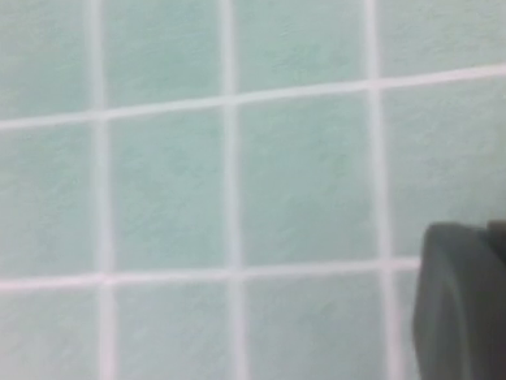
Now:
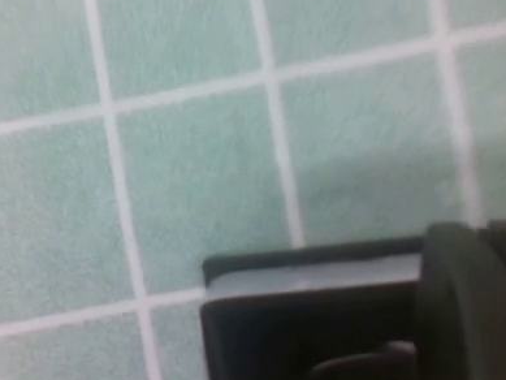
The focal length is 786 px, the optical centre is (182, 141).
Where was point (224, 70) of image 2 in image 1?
[490, 58]
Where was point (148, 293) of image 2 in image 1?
[394, 254]
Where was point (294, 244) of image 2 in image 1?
out of view
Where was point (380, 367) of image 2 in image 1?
out of view
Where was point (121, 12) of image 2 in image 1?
[396, 0]
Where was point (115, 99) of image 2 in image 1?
[382, 76]
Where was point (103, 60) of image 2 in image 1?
[375, 41]
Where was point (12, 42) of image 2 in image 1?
[293, 20]
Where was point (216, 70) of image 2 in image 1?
[482, 58]
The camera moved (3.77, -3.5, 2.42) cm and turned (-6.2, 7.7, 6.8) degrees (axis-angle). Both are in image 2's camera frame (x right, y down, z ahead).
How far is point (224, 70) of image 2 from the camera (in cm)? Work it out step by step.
In image 1: (490, 58)
Lens distortion: small
With the camera's turn undone = (490, 58) rotated by (6.2, -7.7, -6.8) degrees = (362, -53)
Disparity in x = 362 − 224 = 138 px
Pixels from centre = 362 − 182 = 180 px
Depth = (focal length × move right − pixels from centre × move ahead) / disparity = (786 × 3.77 − 180 × 2.42) / 138 = (2963.22 − 435.6) / 138 = 2527.62 / 138 = 18.3 cm
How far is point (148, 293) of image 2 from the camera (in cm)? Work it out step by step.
In image 1: (394, 254)
Lens distortion: small
With the camera's turn undone = (394, 254) rotated by (6.2, -7.7, -6.8) degrees = (289, 148)
Disparity in y = 148 − 293 = -145 px
Pixels from centre = 148 − 141 = 7 px
Depth = (focal length × move down − pixels from centre × move ahead) / disparity = (786 × (-3.5) − 7 × 2.42) / (-145) = (-2751 − 16.94) / (-145) = -2767.94 / (-145) = 19.1 cm
